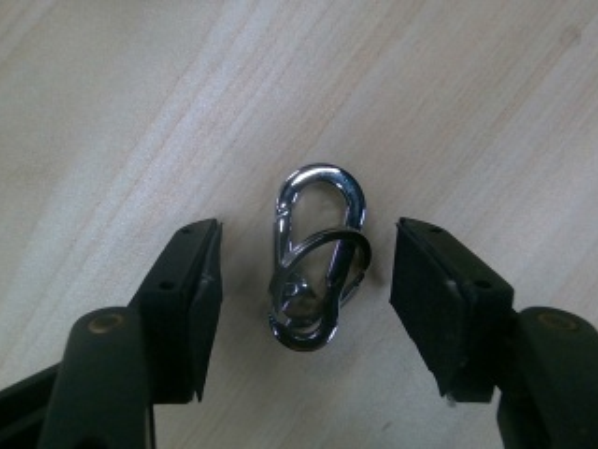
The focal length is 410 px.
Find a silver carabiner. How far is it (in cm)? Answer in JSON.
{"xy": [303, 317], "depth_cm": 9.3}
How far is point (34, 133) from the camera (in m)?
0.104
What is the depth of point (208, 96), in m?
0.107
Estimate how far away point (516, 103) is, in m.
0.113
